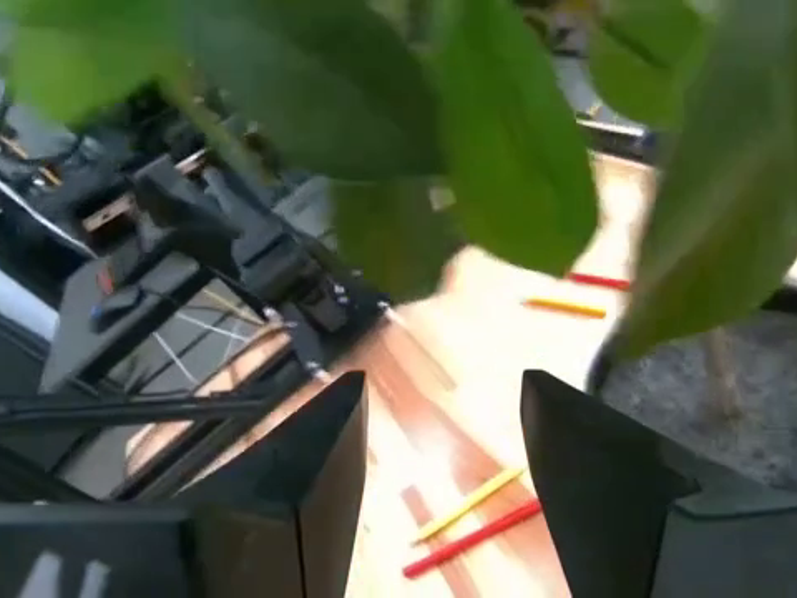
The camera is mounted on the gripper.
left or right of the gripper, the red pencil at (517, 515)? right
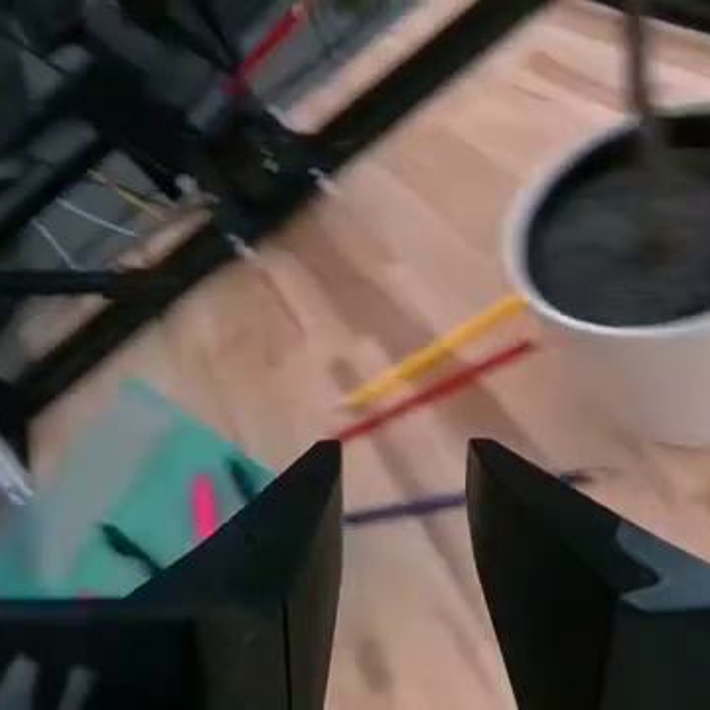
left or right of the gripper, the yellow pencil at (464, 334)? right
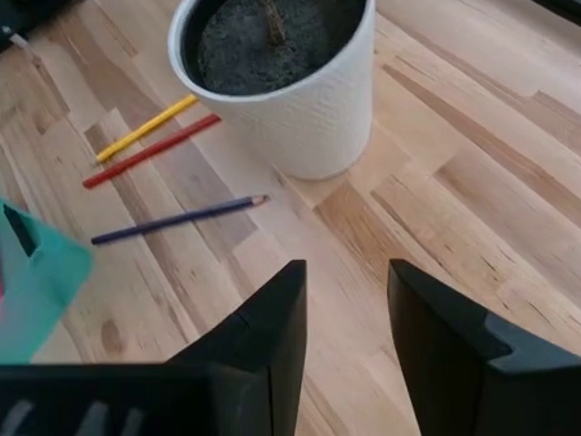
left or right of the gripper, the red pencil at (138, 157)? left
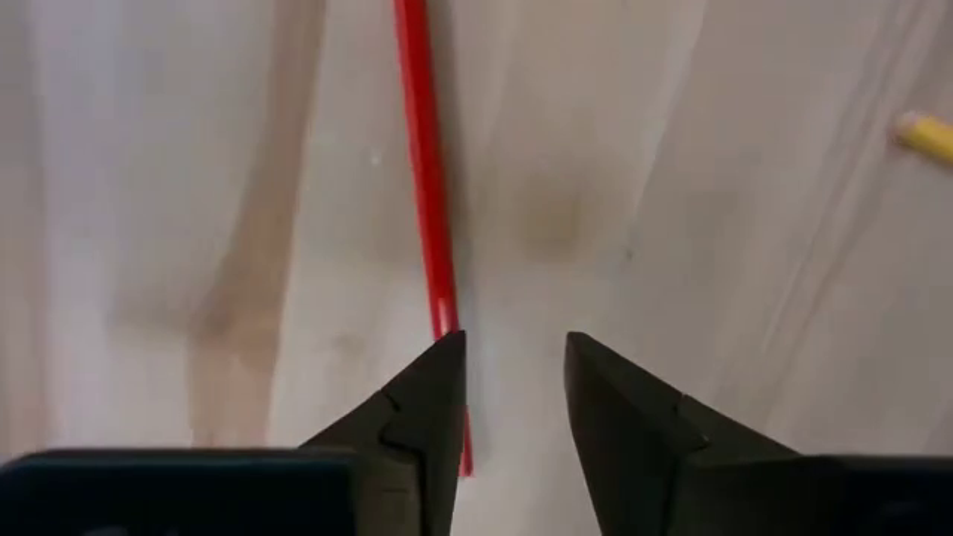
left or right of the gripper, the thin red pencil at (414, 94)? left
